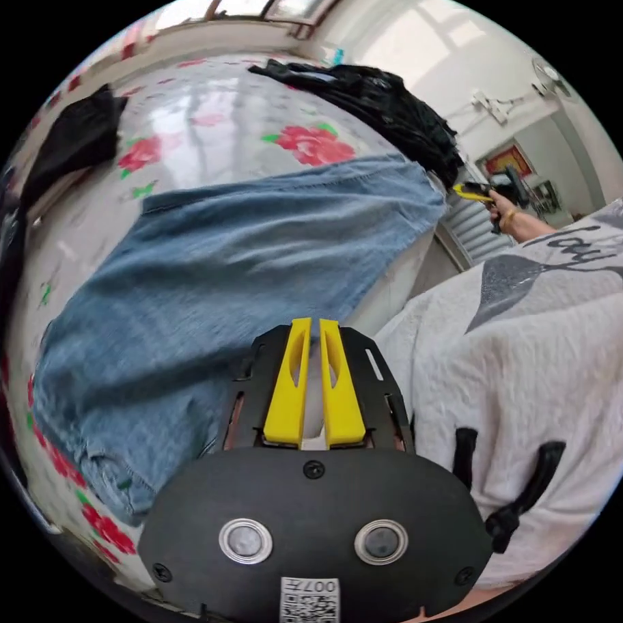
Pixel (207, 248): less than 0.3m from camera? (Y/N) Y.
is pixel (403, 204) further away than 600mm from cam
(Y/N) N.
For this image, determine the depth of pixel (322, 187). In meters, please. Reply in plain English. Pixel (322, 187) sits 0.262m from the camera.
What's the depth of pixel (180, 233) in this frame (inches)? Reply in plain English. The depth of pixel (180, 233) is 6.9in.
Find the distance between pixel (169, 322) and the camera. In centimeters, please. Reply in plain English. In camera coordinates, pixel (169, 322) has a depth of 16.7cm.
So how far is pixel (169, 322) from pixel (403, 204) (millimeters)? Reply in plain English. In the real scene, pixel (169, 322) and pixel (403, 204) are separated by 415mm, point to point.
